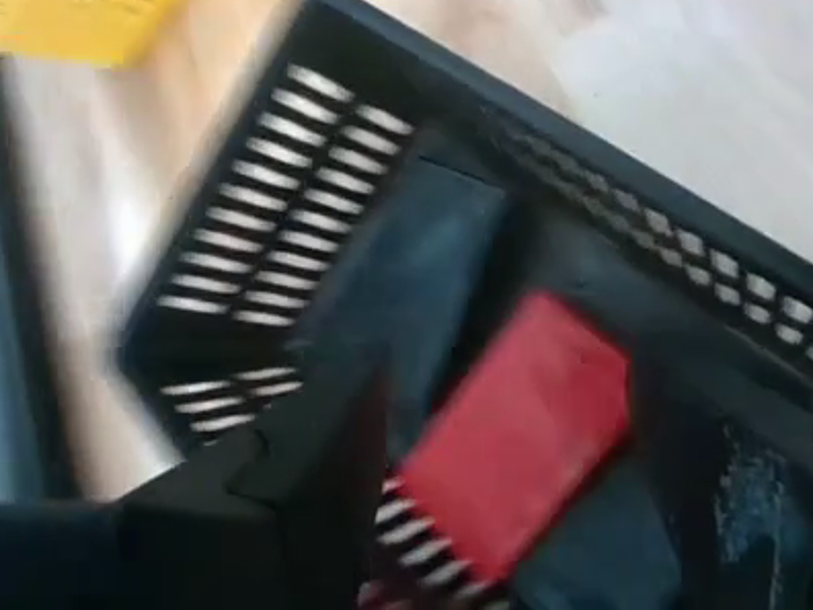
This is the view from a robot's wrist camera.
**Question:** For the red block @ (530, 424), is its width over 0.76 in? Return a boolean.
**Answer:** True

